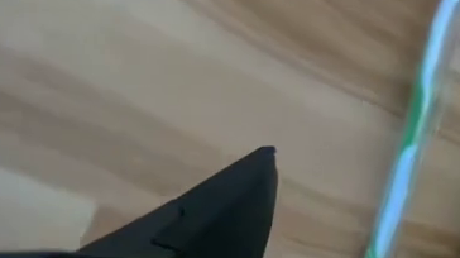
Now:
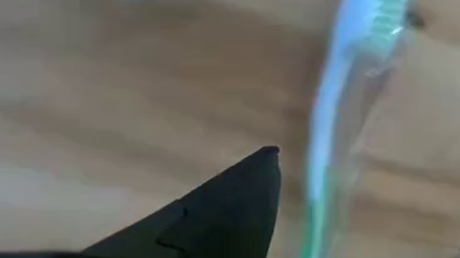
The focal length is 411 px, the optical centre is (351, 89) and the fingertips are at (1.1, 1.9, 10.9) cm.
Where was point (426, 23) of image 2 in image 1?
out of view
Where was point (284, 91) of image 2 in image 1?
[413, 11]
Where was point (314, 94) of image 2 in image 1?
[433, 16]
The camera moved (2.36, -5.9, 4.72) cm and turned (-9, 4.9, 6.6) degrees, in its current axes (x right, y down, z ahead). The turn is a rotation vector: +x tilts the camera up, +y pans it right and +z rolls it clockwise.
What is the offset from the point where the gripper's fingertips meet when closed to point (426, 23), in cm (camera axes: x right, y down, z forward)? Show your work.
Match in image 1: out of view, so can't triangulate
Depth by eye ≈ 11.0 cm
Right of the camera = (x - centre x) * depth / focal length = (426 - 351) * 11.0 / 411 = 2.0 cm
Down from the camera = (y - centre y) * depth / focal length = (23 - 89) * 11.0 / 411 = -1.8 cm
From the fingertips = (right, down, depth) - fingertips = (2.0, -1.8, 11.0) - (1.1, 1.9, 10.9) = (0.9, -3.7, 0.1) cm
If I closed now, would that point be between the fingertips? no
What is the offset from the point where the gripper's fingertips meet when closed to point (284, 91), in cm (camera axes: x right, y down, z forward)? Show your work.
Match in image 1: (413, 11)
Lens distortion: small
Without the rotation = (413, 11) rotated by (9, -4.9, -6.6) degrees = (366, -62)
Disparity in y = -62 - 91 = -153 px
Pixels from centre = -62 - 89 = -151 px
Depth = (focal length * move down - pixels from centre * move ahead) / disparity = (411 * (-5.9) - (-151) * 4.72) / (-153) = (-2424.9 - (-712.72)) / (-153) = -1712.18 / (-153) = 11.2 cm
Right of the camera = (x - centre x) * depth / focal length = (284 - 351) * 11.2 / 411 = -1.8 cm
Down from the camera = (y - centre y) * depth / focal length = (91 - 89) * 11.2 / 411 = 0.1 cm
From the fingertips = (right, down, depth) - fingertips = (-1.8, 0.1, 11.2) - (1.1, 1.9, 10.9) = (-2.9, -1.8, 0.3) cm
If I closed now, would that point be between the fingertips? maybe
